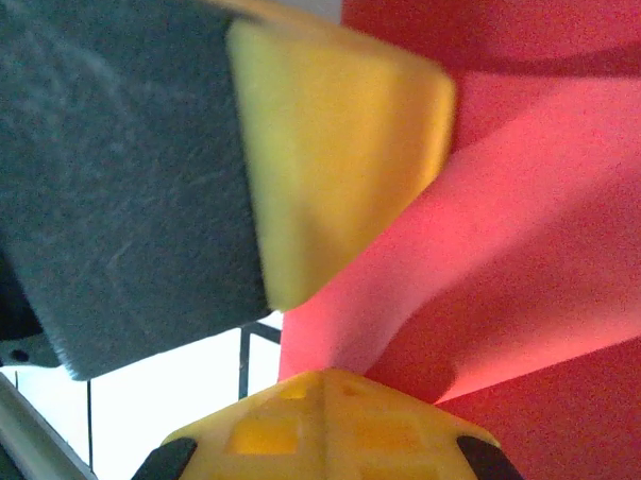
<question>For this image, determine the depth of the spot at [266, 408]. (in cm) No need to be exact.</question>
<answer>It's 7 cm away.</answer>
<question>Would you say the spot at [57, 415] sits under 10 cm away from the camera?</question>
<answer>No</answer>
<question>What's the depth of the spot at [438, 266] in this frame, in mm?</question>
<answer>Approximately 77 mm.</answer>
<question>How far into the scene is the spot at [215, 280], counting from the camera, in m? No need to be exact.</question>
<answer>The camera is 0.05 m from the spot at [215, 280].</answer>
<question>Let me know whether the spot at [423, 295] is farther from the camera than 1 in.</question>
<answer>Yes</answer>
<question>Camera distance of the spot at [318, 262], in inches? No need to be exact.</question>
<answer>The depth is 2 in.</answer>
